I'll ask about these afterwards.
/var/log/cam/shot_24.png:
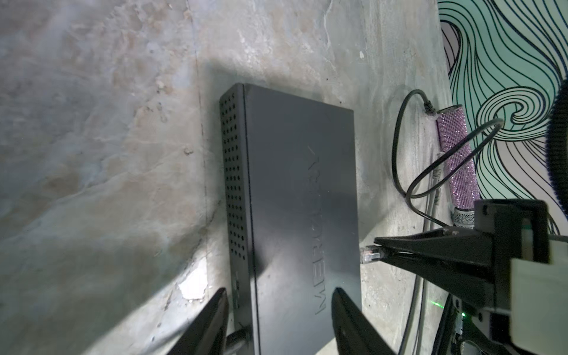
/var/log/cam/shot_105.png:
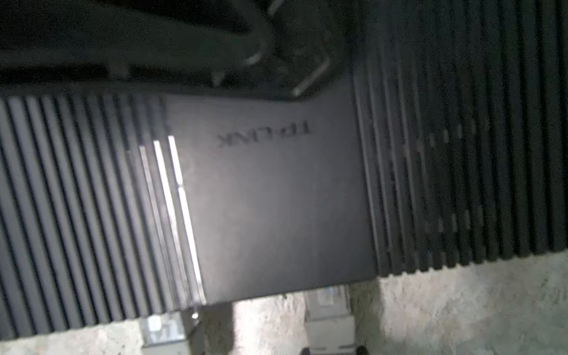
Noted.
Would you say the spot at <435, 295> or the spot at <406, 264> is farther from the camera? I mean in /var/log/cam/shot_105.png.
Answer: spot at <435, 295>
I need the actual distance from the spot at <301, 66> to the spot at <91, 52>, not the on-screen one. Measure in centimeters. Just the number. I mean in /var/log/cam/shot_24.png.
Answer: 13.0
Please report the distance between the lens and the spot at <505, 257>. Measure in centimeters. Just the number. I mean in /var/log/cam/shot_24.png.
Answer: 13.7
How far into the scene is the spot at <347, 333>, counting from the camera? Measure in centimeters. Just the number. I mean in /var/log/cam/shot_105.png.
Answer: 7.8
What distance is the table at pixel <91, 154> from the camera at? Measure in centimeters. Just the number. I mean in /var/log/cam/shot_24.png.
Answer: 8.6
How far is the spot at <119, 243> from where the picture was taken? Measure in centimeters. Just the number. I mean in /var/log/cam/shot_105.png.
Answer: 7.5
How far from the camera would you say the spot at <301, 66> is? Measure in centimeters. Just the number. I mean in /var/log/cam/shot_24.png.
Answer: 16.1
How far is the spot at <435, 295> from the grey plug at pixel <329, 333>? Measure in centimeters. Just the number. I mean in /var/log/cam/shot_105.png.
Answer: 3.8
